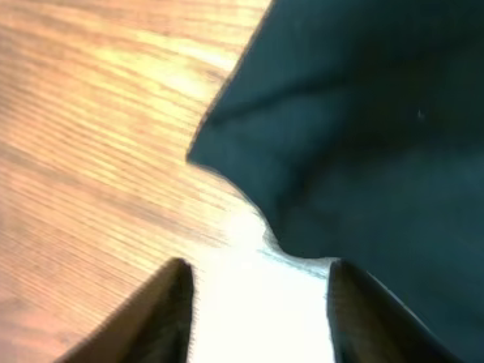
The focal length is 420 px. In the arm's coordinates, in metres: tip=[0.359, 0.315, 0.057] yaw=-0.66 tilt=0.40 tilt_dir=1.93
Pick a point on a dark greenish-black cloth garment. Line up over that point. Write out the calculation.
Dark greenish-black cloth garment: at (440, 127)
Going straight down, the gripper lands at: (318, 185)
Offset right in the image: about 0.039 m
Offset up in the image: about 0.025 m
Image right, in the arm's axes = (cos(yaw), sin(yaw)) = (cos(-0.66), sin(-0.66)) = (0.790, -0.613)
Image up, in the arm's axes = (-sin(yaw), cos(yaw)) = (0.613, 0.790)
Move = offset right * image right + offset up * image up = 0.039 * (0.790, -0.613) + 0.025 * (0.613, 0.790) = (0.046, -0.004) m
New position = tip + move = (0.359, 0.315) + (0.046, -0.004) = (0.405, 0.311) m
Distance to move = sqrt(0.046^2 + (-0.004)^2) = 0.046 m
Lined up already (within 0.02 m)? 0.046 >= 0.02, so no
